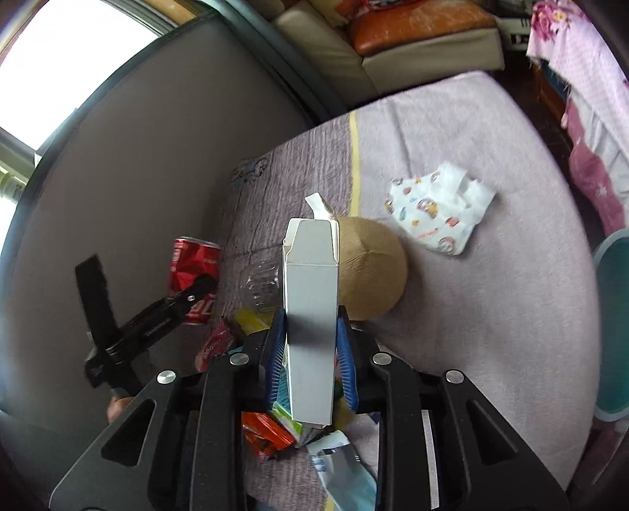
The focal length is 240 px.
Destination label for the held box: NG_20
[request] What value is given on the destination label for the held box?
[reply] The destination label gives the value NG_20.
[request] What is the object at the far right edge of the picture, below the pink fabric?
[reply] It is a teal container, only partly in view.
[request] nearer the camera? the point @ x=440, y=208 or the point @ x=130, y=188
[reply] The point @ x=440, y=208
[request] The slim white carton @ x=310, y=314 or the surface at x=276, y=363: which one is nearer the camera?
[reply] The surface at x=276, y=363
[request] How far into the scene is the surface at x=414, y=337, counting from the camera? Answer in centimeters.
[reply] Around 19.0 cm
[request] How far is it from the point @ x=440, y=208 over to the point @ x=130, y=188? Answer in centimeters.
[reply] Around 55.1 cm
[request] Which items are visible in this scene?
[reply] The scene shows a slim box held in a gripper, a drink can, a round tan object, a printed cloth-like item, several wrappers, a sofa and a teal container.
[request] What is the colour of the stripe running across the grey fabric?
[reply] Yellow
